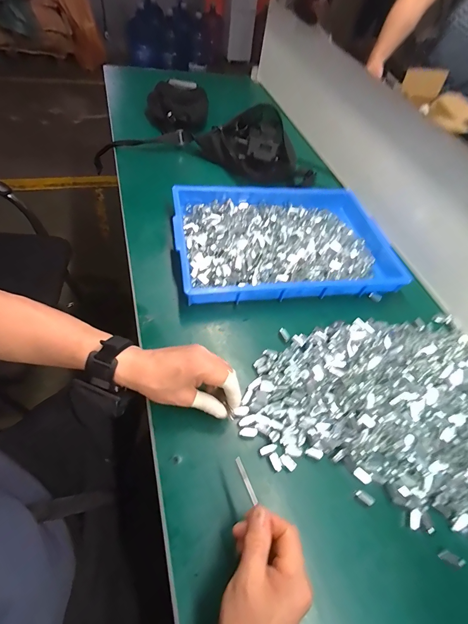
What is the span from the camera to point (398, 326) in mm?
540

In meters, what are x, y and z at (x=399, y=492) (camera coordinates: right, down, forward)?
(0.209, 0.229, 0.387)

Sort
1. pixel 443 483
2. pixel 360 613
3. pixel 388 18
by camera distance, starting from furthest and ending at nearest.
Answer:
pixel 388 18
pixel 443 483
pixel 360 613

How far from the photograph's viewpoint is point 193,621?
300 millimetres

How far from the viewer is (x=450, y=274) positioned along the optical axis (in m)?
0.694

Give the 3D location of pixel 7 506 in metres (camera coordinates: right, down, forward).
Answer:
(-0.265, 0.228, 0.357)

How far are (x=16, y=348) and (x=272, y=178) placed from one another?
0.654 metres

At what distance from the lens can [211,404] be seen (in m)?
0.380

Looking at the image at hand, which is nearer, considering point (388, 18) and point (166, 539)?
point (166, 539)

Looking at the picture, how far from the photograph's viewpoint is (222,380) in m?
0.361

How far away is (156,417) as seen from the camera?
407 millimetres

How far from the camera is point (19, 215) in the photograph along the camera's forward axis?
5.913ft

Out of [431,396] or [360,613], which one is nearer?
[360,613]

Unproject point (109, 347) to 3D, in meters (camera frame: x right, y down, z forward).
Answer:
(-0.144, 0.041, 0.353)

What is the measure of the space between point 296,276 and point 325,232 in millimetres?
151

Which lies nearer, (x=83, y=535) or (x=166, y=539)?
(x=166, y=539)

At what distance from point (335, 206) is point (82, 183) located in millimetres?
1626

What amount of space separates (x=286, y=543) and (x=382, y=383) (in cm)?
24.5

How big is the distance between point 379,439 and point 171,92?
99.8cm

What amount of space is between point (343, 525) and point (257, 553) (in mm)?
142

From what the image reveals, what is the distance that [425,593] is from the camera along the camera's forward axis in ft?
1.102

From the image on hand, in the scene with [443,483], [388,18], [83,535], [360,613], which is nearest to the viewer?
[360,613]

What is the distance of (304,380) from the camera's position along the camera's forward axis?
1.458 feet
